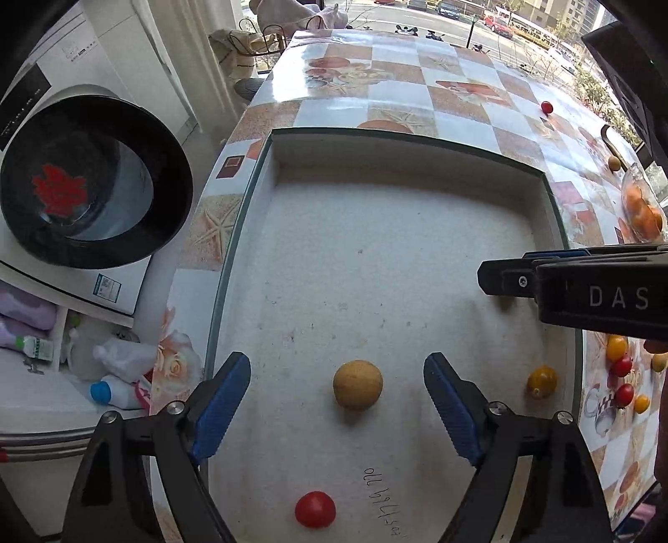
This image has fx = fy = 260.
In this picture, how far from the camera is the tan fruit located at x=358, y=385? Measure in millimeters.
112
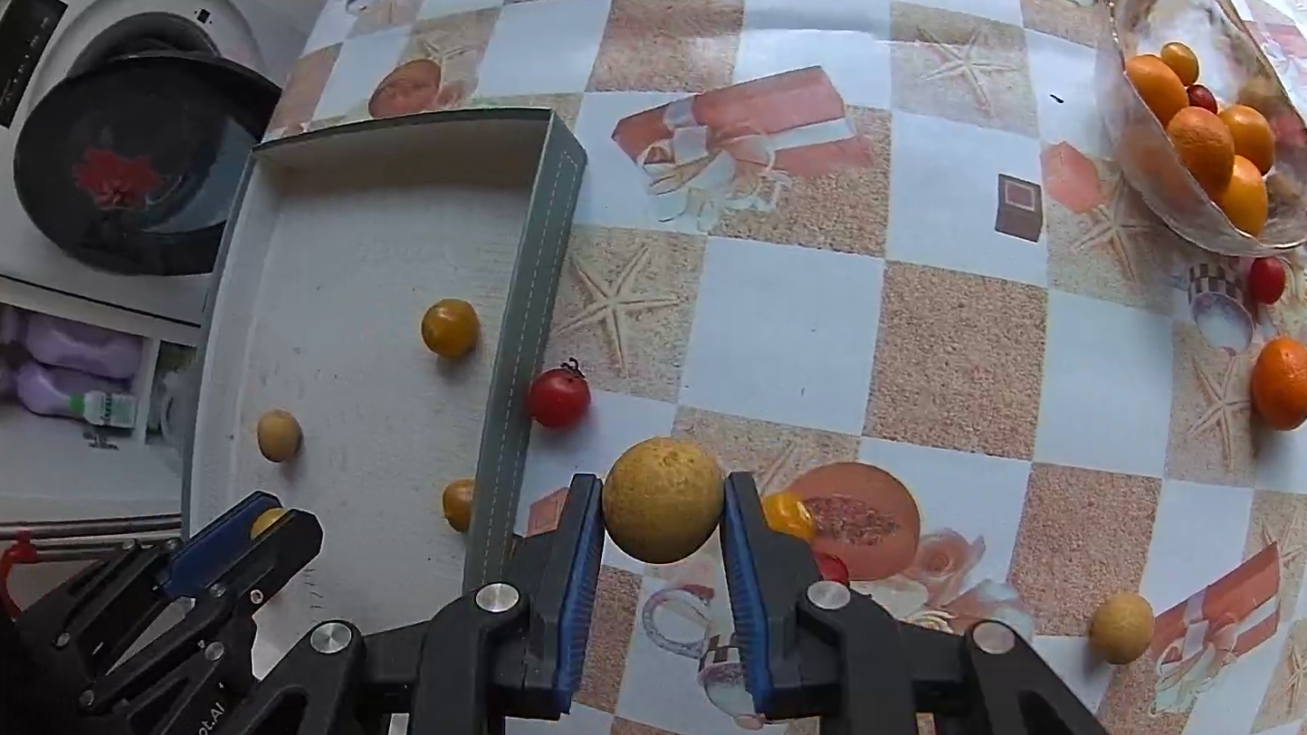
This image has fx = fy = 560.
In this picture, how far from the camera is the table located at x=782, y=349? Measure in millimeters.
192
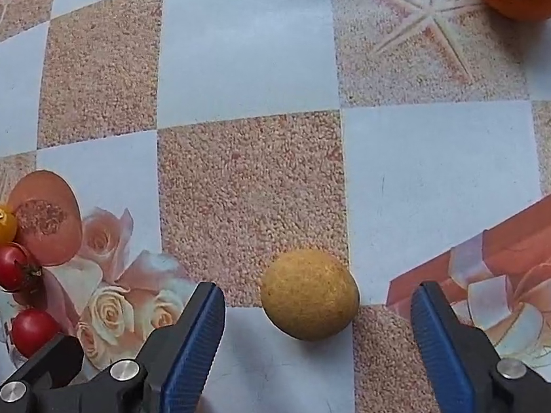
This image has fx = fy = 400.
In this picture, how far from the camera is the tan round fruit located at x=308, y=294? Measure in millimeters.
106
